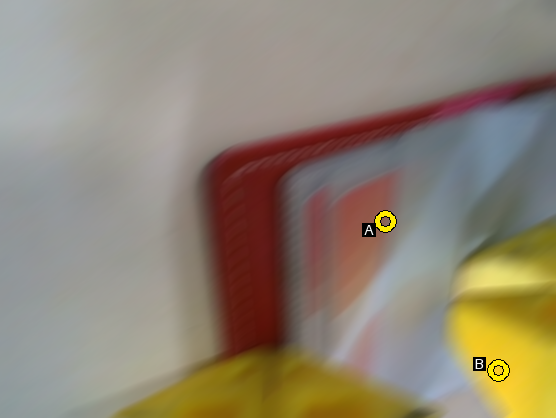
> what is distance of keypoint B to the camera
Keypoint B is at a depth of 10.5 centimeters.
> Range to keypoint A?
The camera is separated from keypoint A by 10.2 centimeters.
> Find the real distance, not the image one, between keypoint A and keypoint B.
Taking depth into account, keypoint A and keypoint B are 4.8 centimeters apart.
